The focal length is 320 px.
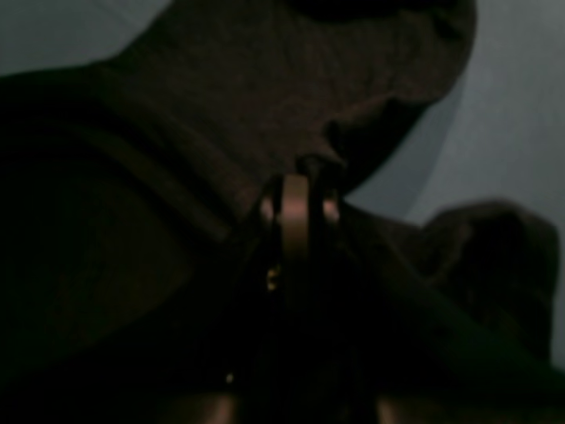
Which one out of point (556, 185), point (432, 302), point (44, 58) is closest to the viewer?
point (432, 302)

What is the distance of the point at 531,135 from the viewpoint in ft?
0.463

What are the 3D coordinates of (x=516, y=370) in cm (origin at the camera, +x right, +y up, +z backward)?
(3.5, -2.3, -4.5)

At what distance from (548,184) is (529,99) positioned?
43 mm

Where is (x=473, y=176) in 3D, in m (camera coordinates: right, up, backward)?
(0.089, 0.016, -0.143)

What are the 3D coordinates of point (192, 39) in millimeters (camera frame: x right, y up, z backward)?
(-47, 91, -174)

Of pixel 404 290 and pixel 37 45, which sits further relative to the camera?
pixel 37 45

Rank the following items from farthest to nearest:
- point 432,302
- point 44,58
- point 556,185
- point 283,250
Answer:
point 44,58 > point 556,185 > point 283,250 > point 432,302

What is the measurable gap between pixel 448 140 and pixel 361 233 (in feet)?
0.310

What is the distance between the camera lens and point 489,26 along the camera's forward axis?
0.156 m

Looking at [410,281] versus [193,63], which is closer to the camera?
[410,281]

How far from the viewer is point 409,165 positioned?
146 millimetres

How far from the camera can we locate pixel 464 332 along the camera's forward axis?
54mm

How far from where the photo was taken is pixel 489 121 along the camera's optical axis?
14.7cm

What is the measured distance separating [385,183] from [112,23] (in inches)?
8.51

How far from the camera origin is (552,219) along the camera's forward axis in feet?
0.430

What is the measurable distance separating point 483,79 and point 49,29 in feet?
0.943

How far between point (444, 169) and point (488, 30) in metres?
0.079

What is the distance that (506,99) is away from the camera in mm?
147

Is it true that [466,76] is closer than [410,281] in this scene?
No

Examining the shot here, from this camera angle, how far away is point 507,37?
0.153m

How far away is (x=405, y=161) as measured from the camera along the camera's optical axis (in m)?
0.146
